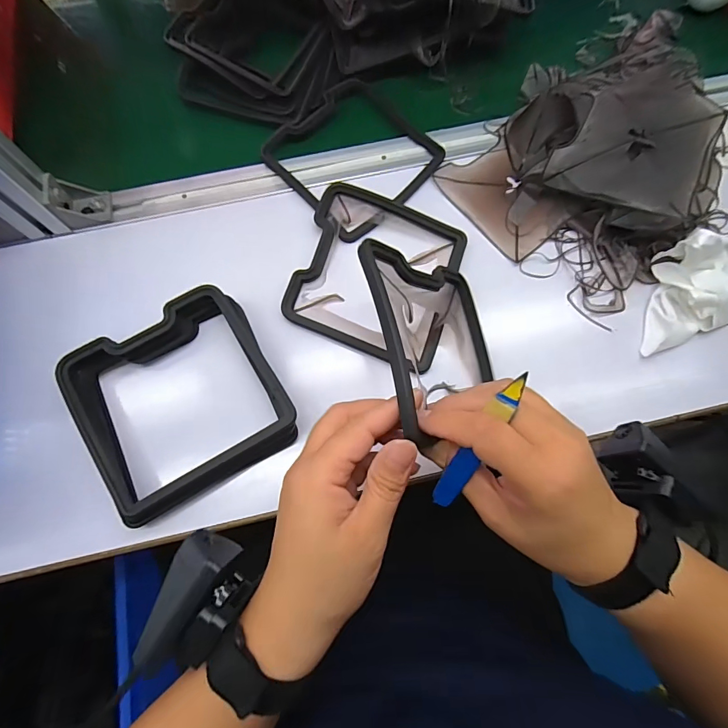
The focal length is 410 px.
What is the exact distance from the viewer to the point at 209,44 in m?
0.456

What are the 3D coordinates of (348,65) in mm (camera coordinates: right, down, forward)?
(-17, -329, 453)

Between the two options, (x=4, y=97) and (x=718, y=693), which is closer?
(x=718, y=693)

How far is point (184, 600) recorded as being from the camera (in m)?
0.220

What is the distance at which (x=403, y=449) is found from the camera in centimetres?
21.6

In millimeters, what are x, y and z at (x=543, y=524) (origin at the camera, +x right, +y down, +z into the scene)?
(92, 82, 211)

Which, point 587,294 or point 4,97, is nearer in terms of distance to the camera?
point 587,294

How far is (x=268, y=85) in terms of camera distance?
43.9cm

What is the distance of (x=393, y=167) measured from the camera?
418 millimetres

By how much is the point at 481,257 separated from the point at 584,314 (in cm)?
10.7

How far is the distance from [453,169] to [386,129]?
0.087 metres

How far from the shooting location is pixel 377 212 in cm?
39.7

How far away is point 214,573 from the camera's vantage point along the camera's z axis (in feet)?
0.713

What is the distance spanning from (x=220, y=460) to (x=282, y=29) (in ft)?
1.579

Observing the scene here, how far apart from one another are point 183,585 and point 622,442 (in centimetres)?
28.2

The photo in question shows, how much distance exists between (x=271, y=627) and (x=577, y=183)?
1.401 feet

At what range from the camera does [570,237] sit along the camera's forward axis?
39.7cm

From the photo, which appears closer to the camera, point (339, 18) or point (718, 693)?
point (718, 693)

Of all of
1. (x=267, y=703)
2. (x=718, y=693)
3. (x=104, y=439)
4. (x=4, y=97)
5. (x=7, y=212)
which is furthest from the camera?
(x=4, y=97)

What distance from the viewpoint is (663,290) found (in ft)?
1.217

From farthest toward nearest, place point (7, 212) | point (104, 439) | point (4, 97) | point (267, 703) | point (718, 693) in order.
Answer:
point (4, 97)
point (7, 212)
point (104, 439)
point (718, 693)
point (267, 703)

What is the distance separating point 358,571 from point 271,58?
0.530 m

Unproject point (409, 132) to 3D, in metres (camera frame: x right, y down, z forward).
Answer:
(0.048, -0.244, 0.433)
